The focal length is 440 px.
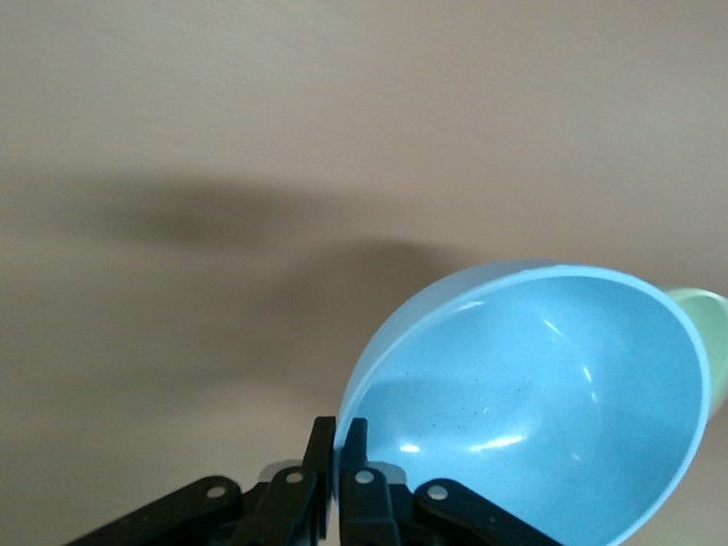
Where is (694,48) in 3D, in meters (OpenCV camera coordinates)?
(0.194, -0.136, 0.259)

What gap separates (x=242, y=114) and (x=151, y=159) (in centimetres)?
4.7

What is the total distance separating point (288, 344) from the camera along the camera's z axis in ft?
0.839

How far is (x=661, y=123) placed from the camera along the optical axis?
27.3 centimetres

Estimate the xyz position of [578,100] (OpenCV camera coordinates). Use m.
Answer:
(0.121, -0.102, 0.251)

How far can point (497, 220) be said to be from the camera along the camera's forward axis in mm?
265

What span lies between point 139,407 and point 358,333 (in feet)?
0.426

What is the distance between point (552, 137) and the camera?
255mm

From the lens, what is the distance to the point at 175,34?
0.187 metres

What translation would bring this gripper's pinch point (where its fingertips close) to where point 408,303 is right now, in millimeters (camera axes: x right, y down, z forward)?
(24, -54, -14)

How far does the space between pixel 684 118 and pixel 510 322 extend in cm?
21.0

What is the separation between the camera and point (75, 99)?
0.185 meters

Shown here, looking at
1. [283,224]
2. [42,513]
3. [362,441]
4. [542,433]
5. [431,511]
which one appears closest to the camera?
[431,511]

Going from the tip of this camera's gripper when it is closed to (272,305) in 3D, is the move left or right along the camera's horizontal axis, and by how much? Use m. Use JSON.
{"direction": "left", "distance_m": 0.042}

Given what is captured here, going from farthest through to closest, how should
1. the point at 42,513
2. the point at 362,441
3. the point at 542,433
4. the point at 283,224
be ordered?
the point at 42,513, the point at 283,224, the point at 542,433, the point at 362,441

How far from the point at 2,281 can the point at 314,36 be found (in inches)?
7.20

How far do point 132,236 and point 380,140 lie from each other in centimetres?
13.1

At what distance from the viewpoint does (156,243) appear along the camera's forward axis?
0.707 feet

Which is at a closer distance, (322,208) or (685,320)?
(685,320)

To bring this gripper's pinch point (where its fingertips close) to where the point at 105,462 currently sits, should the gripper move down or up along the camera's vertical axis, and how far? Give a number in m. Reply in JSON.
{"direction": "down", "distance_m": 0.043}

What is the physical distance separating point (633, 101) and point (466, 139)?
110 mm

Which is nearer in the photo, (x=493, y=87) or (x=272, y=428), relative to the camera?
(x=493, y=87)

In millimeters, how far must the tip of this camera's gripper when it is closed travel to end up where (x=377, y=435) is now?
20

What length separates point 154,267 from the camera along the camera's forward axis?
0.219m

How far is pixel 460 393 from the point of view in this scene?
0.187m

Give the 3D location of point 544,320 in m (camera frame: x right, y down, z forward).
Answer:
(0.071, 0.017, 0.177)

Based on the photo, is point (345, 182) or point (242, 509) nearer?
point (242, 509)
